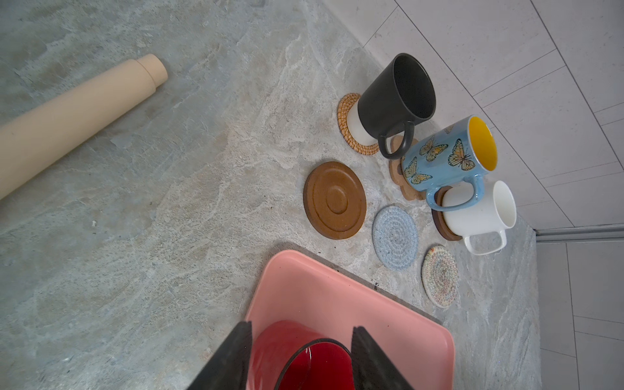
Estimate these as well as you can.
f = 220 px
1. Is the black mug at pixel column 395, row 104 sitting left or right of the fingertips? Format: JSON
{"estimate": "right"}
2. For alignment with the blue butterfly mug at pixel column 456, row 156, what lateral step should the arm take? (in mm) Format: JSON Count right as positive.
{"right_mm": 236}
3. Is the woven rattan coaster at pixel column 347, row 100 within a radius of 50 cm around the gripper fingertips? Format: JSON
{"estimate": true}
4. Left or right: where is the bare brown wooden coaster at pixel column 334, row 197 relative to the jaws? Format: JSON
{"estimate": "right"}
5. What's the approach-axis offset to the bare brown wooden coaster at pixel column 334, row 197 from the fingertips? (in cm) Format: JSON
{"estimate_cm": 23.8}
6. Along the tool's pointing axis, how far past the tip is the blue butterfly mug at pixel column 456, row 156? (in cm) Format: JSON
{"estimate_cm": 26.0}
